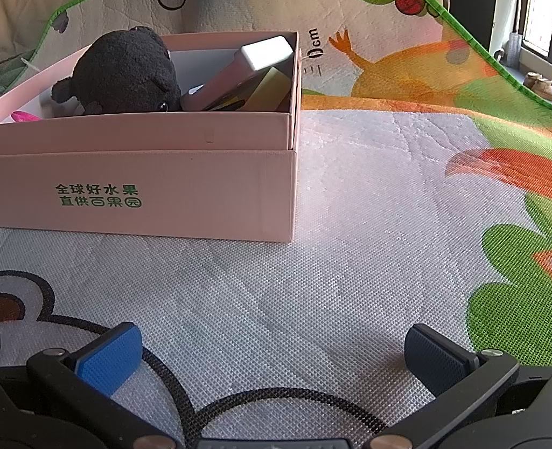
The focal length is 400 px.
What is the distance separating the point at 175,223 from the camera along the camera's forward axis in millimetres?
199

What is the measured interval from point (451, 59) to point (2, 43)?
57.14 inches

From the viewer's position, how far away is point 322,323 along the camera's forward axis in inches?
6.46

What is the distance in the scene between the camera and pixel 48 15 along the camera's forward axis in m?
1.053

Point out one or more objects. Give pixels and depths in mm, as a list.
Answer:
- play mat [320,277]: 185 mm
- pink box [138,191]: 188 mm
- black plush toy [126,76]: 238 mm
- long pale box [244,76]: 236 mm

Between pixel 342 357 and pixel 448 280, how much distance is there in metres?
0.072

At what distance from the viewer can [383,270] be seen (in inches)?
7.43

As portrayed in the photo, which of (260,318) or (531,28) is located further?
(531,28)

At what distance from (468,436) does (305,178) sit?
0.691 ft

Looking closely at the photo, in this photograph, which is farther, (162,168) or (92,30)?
(92,30)

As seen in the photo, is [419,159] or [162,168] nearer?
[162,168]

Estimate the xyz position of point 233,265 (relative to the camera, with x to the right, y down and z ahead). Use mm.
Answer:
(-20, 19, 191)

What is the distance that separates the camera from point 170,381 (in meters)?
0.140

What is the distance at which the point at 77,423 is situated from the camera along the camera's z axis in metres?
0.061

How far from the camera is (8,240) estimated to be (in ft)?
0.670

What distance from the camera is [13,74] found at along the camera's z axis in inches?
27.97

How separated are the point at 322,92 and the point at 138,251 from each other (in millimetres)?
413

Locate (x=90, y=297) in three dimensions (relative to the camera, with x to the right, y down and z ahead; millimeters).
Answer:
(-87, 34, 172)
